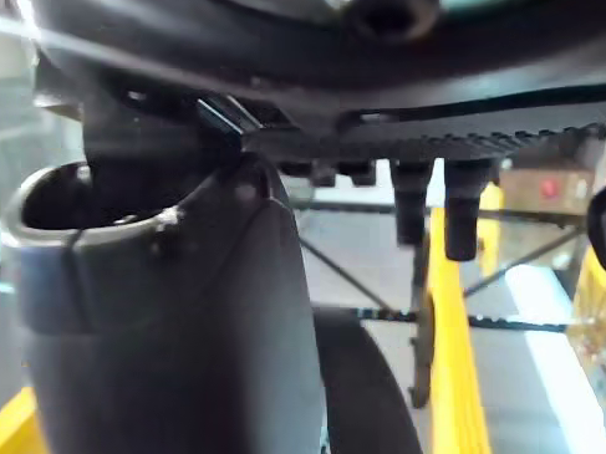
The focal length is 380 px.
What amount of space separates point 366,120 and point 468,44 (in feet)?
0.068

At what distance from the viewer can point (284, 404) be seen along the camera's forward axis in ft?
0.243

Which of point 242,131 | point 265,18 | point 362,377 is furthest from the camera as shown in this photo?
point 362,377

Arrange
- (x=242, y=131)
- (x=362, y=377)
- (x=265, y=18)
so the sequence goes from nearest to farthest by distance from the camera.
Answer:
1. (x=265, y=18)
2. (x=242, y=131)
3. (x=362, y=377)

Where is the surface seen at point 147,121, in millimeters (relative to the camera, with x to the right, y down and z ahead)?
(-25, -17, 64)

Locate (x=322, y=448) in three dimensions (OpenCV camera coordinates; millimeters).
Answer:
(5, 54, 93)

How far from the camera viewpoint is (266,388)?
6.9 centimetres

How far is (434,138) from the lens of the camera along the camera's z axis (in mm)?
74

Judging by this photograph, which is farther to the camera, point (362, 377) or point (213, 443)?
point (362, 377)

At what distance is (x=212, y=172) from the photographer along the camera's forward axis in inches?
2.62

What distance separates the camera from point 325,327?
16.6 centimetres

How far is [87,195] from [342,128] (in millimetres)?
48

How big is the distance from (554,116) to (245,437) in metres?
0.077

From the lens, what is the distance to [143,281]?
0.054 m

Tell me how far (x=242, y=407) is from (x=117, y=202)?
0.136 ft

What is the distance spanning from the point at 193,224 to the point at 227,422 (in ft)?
0.107

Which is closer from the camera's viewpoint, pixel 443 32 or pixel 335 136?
pixel 443 32

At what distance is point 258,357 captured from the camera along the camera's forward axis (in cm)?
6.7

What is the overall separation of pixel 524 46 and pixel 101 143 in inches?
2.68

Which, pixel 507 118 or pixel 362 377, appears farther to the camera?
pixel 362 377

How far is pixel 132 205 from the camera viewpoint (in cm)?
7.0

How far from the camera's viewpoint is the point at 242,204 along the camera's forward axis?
0.066 metres

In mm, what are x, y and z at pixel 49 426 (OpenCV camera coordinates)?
(-39, 31, 64)
